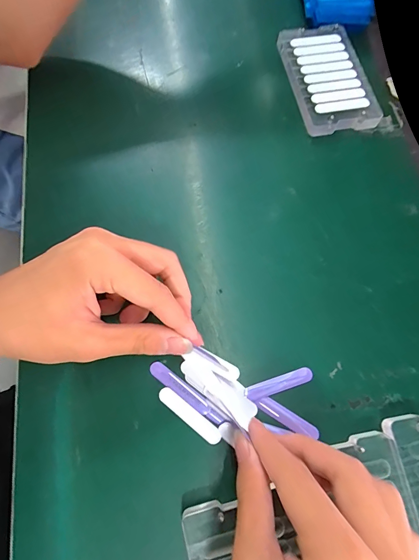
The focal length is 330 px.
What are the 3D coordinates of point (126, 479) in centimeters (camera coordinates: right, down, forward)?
(-5.4, 13.0, 21.4)

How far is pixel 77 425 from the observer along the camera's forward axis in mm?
224

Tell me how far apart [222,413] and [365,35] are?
39.5 cm

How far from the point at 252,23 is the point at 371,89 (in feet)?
0.483

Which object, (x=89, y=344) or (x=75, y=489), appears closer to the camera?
(x=89, y=344)

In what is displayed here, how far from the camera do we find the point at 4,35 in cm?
27.6

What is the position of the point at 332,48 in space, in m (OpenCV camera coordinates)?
(0.121, -0.227, 0.324)

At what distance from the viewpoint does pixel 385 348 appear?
0.808 feet

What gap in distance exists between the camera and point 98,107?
12.52 inches

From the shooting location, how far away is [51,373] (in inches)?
9.10

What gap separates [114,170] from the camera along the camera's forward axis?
0.962ft

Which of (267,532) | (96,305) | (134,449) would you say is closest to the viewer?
(267,532)

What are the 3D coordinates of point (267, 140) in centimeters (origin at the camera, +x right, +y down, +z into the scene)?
(5.3, -12.8, 30.1)

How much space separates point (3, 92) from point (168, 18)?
0.233 meters

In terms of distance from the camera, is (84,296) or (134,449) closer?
(84,296)

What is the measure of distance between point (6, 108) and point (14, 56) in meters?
0.179

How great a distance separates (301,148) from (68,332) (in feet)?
0.820

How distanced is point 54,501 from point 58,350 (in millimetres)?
101

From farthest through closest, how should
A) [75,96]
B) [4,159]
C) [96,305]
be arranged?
[4,159]
[75,96]
[96,305]

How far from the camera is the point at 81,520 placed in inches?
8.10

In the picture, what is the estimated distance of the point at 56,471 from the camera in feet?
0.702

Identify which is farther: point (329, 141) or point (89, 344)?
point (329, 141)

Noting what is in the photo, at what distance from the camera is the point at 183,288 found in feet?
0.743
